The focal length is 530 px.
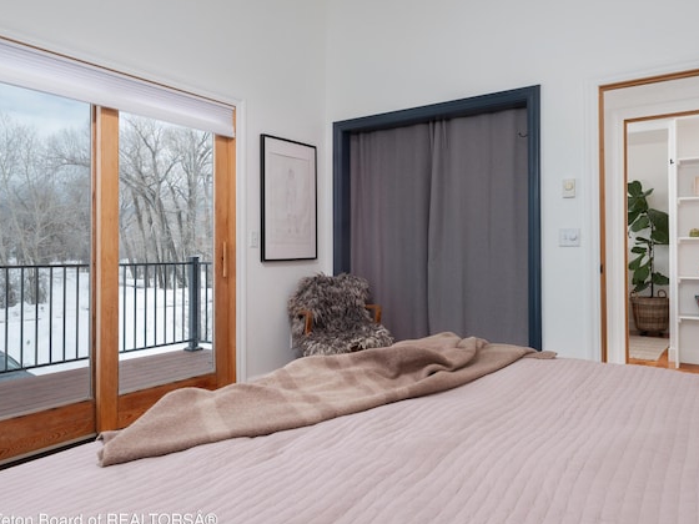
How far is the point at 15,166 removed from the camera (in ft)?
7.86

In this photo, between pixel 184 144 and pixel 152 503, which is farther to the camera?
pixel 184 144

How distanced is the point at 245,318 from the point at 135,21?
1.88 metres

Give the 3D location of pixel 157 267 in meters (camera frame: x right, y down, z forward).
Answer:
(-1.11, 0.03, 3.02)

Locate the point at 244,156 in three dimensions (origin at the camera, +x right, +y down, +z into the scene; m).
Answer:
(-0.70, -0.70, 3.46)

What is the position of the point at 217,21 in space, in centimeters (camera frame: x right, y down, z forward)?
(-83, -152, 327)

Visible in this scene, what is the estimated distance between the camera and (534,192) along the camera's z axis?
10.8 feet

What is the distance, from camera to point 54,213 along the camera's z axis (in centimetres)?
255

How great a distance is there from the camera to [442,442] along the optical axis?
1.04 metres

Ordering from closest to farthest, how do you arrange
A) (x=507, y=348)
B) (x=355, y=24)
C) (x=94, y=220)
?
(x=507, y=348) < (x=94, y=220) < (x=355, y=24)

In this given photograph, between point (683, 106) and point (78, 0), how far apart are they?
14.8 ft

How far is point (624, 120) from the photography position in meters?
4.51

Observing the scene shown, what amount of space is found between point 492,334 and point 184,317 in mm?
2015

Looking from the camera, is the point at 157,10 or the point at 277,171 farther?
the point at 277,171

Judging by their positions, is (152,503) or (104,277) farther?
(104,277)

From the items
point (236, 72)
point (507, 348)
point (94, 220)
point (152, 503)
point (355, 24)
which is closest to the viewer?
point (152, 503)

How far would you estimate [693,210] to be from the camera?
4966 millimetres

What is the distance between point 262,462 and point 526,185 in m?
2.95

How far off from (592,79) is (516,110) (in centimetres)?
50

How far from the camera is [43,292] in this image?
2525 millimetres

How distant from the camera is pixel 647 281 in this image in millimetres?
5925

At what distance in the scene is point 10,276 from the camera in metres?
2.40

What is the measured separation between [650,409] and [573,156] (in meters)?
2.22
